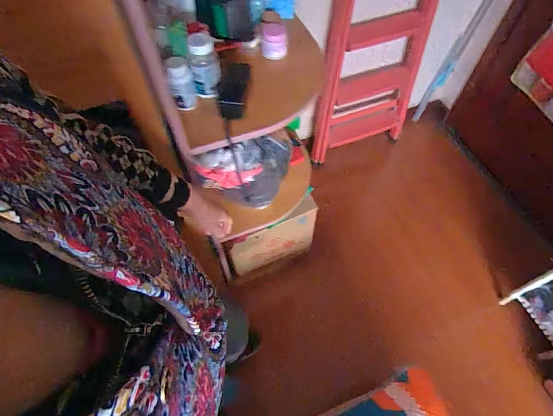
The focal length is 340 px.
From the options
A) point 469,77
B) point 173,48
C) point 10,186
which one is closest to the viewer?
point 10,186

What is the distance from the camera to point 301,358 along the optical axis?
176.3cm

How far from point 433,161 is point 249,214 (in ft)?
4.68

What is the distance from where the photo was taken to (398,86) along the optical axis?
150.3 cm

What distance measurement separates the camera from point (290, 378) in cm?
169.2

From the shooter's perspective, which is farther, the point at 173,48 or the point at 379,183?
the point at 379,183

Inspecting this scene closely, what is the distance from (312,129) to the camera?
5.419 ft

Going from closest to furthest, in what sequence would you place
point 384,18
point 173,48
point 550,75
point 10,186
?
point 10,186 → point 173,48 → point 550,75 → point 384,18

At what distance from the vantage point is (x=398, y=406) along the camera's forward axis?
2.732 ft

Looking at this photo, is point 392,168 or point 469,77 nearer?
point 469,77

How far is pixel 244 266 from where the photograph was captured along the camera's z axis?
1.26 m

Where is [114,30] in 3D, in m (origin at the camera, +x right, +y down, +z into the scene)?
(-0.221, -0.243, 0.464)

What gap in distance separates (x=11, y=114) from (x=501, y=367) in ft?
5.64

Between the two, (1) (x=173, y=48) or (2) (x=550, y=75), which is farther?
(2) (x=550, y=75)

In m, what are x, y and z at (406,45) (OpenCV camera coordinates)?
(0.535, -0.669, 1.392)

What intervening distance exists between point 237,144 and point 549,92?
1.19 metres

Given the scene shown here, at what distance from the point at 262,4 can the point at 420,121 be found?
1.46 m

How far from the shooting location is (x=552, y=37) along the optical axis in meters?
1.17

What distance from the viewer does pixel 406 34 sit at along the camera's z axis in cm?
130.7

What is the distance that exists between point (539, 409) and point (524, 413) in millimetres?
50

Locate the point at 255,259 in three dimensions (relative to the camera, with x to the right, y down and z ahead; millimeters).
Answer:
(-80, 195, 1271)

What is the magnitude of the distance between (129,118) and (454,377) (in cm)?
162.8

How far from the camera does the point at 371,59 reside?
1464 millimetres
